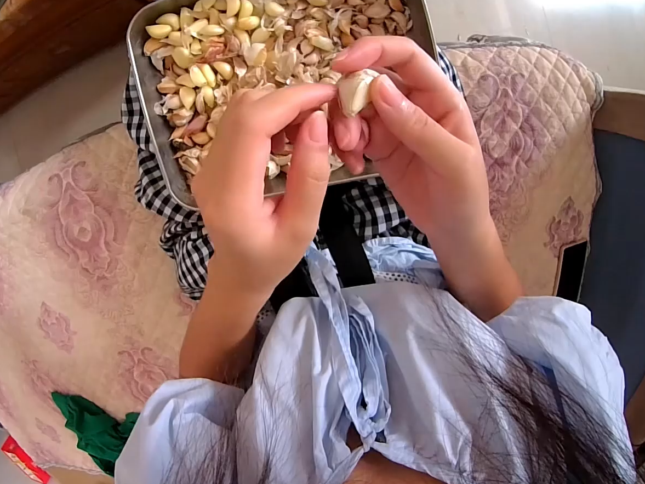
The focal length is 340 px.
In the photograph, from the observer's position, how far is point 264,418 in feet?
0.598

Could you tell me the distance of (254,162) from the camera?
122 millimetres

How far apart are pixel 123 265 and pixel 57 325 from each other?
0.728 feet

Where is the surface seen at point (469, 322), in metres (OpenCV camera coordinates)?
(0.102, 0.053, 0.212)

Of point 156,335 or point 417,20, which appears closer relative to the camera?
point 417,20

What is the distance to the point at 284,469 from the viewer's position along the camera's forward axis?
0.515 feet

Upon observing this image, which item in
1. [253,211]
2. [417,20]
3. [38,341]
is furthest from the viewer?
[38,341]

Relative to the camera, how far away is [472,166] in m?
0.145

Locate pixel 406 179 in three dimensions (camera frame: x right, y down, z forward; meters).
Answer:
(0.049, -0.035, 0.188)

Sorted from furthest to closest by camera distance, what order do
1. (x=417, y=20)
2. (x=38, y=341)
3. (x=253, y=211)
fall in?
(x=38, y=341) > (x=417, y=20) > (x=253, y=211)

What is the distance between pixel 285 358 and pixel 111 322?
0.412 metres

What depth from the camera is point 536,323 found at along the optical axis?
201mm

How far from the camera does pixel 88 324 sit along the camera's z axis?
46.6 centimetres

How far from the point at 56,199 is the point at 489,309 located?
559 mm

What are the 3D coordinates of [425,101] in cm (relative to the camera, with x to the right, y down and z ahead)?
(5.3, -6.9, 15.2)

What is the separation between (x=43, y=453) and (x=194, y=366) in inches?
40.12

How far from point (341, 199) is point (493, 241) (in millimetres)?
176

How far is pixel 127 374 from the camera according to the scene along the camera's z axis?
50.2 cm

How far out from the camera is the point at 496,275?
232 millimetres

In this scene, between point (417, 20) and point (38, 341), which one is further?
point (38, 341)

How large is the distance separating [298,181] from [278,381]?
13.2 centimetres

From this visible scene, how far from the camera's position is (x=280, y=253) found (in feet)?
0.516
